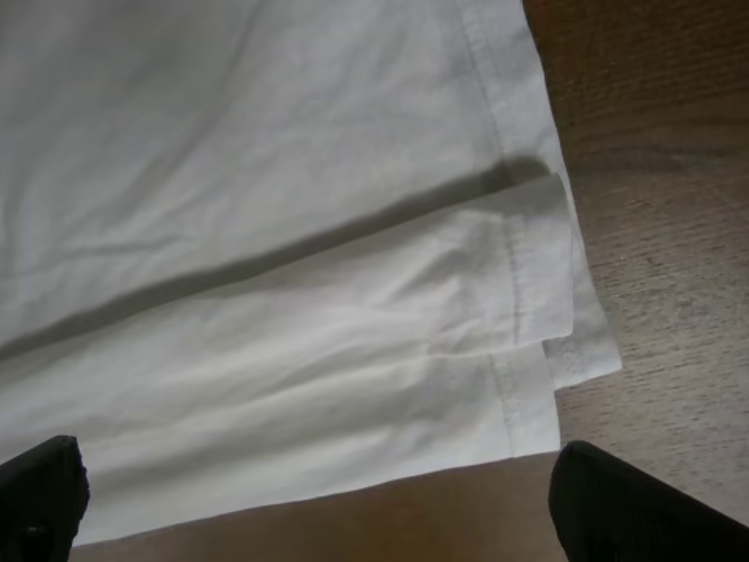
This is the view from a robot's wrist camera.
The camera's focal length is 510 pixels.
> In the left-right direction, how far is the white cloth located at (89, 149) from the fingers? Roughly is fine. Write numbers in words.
four inches to the left
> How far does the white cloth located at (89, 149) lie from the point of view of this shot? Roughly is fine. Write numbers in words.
eight inches
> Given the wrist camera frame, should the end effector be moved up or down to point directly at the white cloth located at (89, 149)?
up
